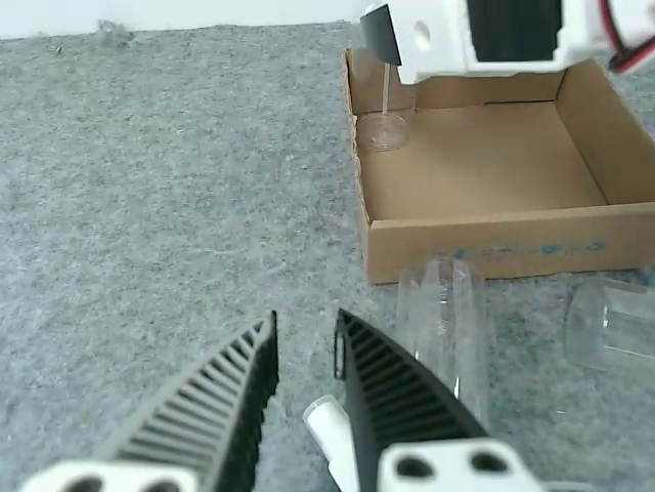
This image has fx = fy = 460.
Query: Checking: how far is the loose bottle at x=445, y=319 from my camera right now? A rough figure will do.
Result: around 21 cm
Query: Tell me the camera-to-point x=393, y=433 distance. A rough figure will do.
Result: around 9 cm
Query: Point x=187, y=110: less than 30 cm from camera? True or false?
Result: false
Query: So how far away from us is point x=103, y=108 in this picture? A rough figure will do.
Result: around 36 cm
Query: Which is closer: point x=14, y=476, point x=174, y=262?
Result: point x=14, y=476
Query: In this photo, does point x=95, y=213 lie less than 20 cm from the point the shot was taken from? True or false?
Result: false
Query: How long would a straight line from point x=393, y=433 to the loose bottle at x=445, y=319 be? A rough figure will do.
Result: around 14 cm
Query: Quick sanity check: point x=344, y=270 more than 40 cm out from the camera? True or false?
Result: false
